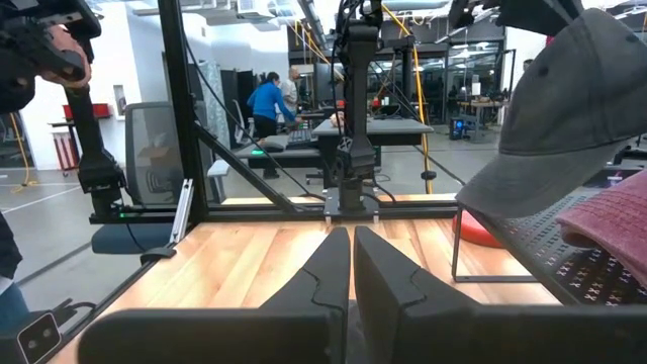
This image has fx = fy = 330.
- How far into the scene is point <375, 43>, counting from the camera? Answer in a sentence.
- It's roughly 65.2 cm from the lens.
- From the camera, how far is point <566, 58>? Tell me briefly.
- Roughly 31.0 cm from the viewpoint.
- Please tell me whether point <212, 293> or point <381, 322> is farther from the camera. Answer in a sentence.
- Point <212, 293> lies farther out.
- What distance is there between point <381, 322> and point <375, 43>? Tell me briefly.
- About 66.3 cm apart.
